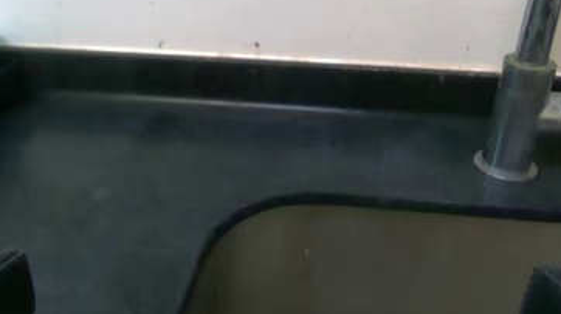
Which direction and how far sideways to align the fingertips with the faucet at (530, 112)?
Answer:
17.7cm to the right, more or less.
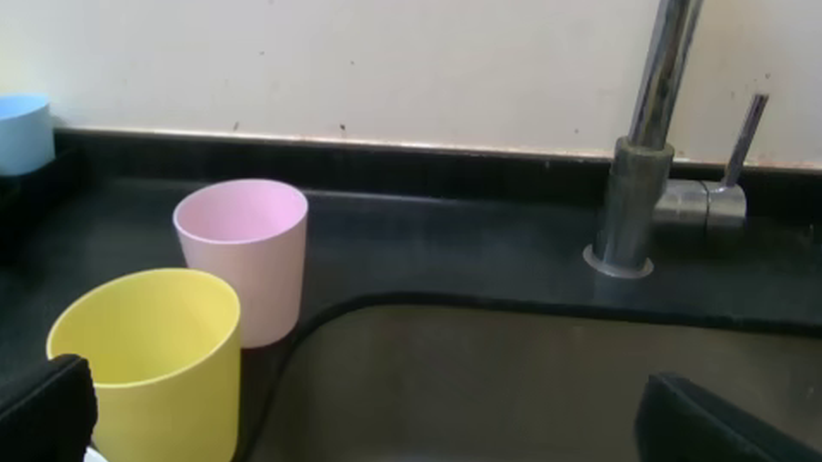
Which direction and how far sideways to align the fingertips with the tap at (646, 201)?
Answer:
17.7cm to the right, more or less.
